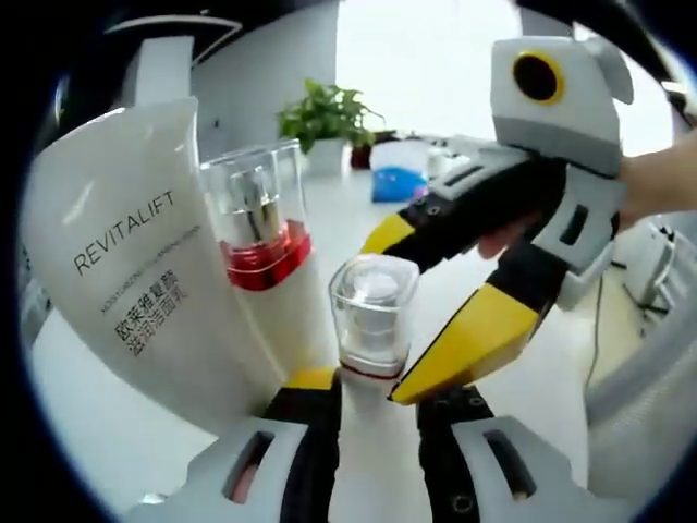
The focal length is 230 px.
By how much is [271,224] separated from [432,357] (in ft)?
0.237

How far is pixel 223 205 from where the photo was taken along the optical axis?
63mm

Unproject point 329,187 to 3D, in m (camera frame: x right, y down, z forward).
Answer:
(-0.115, -0.223, 0.610)

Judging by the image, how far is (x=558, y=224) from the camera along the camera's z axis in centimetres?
6.3

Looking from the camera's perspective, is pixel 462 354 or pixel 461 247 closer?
pixel 462 354

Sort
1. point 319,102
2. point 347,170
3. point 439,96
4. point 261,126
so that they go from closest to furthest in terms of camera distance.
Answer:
point 319,102 < point 347,170 < point 439,96 < point 261,126

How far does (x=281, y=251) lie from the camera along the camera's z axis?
8.3 centimetres

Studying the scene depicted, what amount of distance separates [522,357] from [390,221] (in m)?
0.184

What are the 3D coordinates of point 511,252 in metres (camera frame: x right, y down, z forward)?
(0.047, -0.005, 0.067)

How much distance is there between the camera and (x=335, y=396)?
3.13 inches

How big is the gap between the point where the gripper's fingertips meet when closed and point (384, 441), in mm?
70

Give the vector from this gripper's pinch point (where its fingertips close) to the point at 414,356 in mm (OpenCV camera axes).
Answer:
(40, 25, 62)

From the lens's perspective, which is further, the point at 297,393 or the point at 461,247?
the point at 461,247

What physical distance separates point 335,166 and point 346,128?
0.143 meters

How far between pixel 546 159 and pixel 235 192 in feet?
0.461

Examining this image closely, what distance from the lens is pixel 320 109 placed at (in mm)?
642

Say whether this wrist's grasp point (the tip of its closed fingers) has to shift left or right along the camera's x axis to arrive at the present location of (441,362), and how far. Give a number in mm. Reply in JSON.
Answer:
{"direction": "right", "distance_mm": 23}

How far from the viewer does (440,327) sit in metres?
0.213

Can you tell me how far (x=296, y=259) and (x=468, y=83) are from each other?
90.43 inches

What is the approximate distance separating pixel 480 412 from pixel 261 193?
111mm

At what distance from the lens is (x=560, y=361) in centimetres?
16.1

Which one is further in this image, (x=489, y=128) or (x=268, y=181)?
(x=489, y=128)

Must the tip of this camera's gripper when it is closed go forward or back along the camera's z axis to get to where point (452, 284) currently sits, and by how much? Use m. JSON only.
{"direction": "forward", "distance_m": 0.142}

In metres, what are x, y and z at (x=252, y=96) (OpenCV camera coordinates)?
(-1.319, -1.903, 1.777)

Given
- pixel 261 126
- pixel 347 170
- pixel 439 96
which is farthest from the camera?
pixel 261 126

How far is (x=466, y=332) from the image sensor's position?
6.0 centimetres

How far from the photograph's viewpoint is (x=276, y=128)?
1988 millimetres
